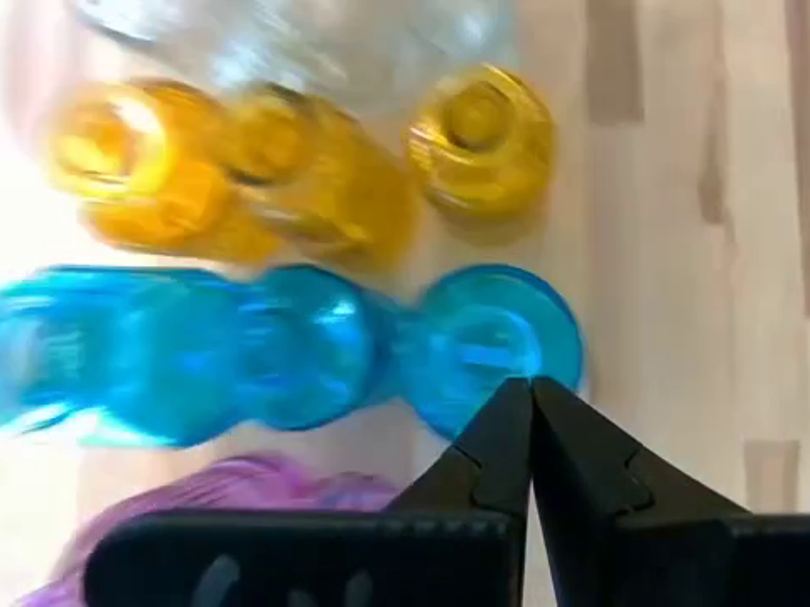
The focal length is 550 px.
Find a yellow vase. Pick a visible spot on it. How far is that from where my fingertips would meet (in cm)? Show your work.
Where the fingertips would meet: pixel (535, 403), depth ≈ 11.0 cm
Yellow vase: pixel (134, 161), depth ≈ 20.1 cm
Forward = object depth − fingertip depth = 20.1 − 11.0 = 9.1 cm
Right of the fingertips ≈ -14.0 cm
Down from the fingertips ≈ -7.4 cm
Total distance = √(forward² + right² + down²) = √(9.1² + (-14.0)² + (-7.4)²) = 18.3 cm
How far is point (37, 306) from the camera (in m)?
0.169
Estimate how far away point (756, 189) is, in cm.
32.1
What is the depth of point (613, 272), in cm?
32.2
